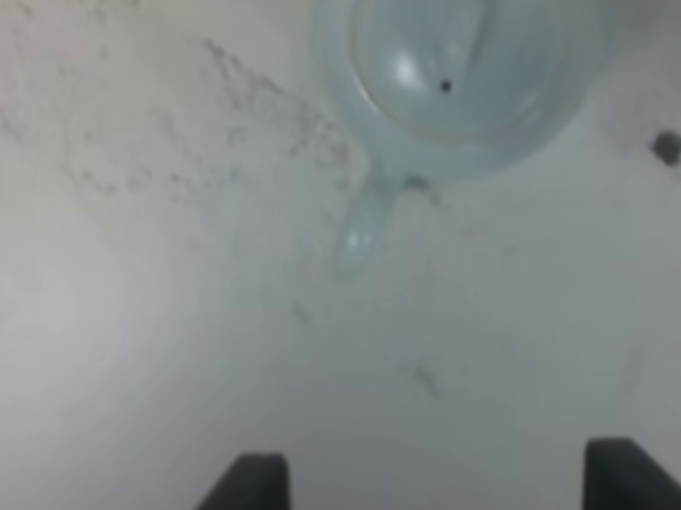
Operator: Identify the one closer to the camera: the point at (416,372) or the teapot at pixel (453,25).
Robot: the teapot at pixel (453,25)
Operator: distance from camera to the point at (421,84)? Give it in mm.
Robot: roughly 203 mm
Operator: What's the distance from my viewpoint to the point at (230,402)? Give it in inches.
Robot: roughly 12.0 in
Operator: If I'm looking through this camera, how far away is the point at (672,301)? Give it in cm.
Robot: roughly 28.4 cm
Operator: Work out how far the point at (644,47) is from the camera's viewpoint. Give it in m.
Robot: roughly 0.269 m
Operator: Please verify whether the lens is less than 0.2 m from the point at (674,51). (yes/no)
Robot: no
